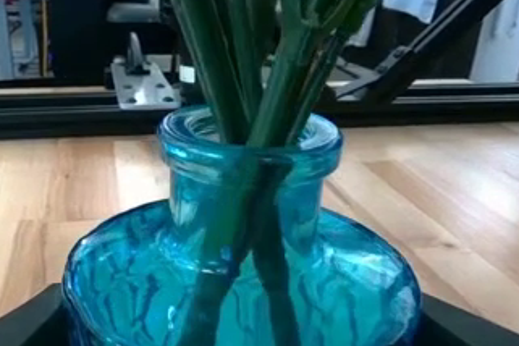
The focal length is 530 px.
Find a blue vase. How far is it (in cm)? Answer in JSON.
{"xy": [243, 327], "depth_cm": 7.7}
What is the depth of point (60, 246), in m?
0.262
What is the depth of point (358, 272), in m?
0.085
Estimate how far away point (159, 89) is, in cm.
46.7
